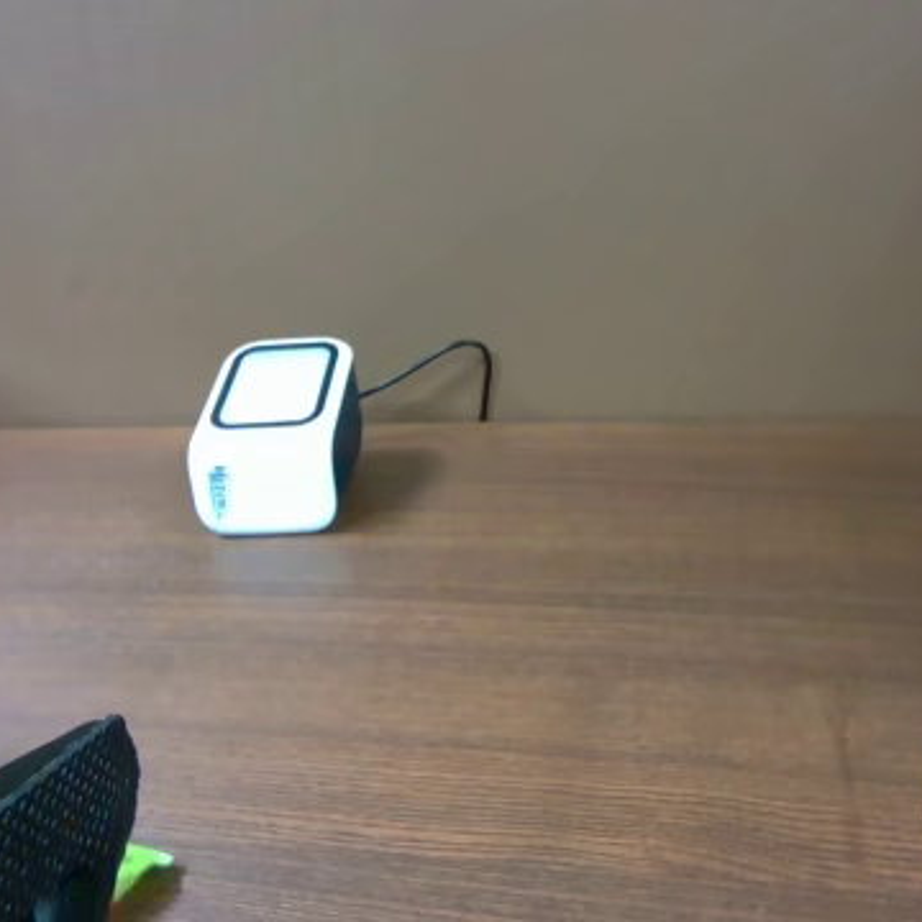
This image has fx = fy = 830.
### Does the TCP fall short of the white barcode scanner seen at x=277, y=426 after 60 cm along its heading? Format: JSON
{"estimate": false}

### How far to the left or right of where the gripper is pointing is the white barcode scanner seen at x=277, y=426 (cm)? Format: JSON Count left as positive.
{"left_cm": 15.6}

